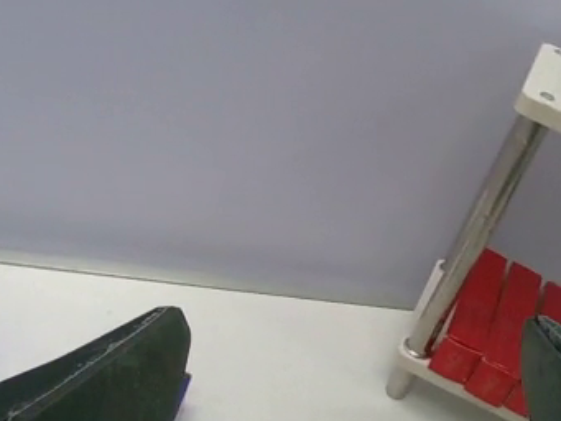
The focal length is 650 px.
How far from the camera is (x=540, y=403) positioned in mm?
124

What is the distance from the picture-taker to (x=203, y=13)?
1.983ft

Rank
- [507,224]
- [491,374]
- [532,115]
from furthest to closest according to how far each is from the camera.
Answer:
[507,224], [491,374], [532,115]

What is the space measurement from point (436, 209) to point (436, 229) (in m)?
0.030

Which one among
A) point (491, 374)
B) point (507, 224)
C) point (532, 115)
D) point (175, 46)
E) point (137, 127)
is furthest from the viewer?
point (507, 224)

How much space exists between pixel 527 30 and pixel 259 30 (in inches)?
10.44

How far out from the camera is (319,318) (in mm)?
734

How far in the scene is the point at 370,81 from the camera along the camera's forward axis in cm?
65.2

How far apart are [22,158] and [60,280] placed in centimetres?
12.6

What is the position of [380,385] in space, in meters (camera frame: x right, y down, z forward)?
(0.106, 0.186, 0.669)

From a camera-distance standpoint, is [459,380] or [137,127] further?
[137,127]

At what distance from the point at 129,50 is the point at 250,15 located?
0.115 meters

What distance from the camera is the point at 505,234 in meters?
0.795

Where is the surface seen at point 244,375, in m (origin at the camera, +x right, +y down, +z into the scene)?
(-0.035, 0.163, 0.640)

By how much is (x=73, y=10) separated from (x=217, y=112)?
15.3cm

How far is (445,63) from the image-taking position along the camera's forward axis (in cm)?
64.7

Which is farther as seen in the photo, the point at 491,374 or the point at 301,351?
the point at 301,351

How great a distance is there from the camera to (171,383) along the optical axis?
144mm

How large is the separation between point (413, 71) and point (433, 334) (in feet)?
0.865

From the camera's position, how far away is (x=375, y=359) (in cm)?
70.1

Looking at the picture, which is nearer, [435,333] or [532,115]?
[532,115]

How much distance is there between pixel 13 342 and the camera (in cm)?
61.4

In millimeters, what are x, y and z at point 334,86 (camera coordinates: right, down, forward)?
(56, -123, 654)
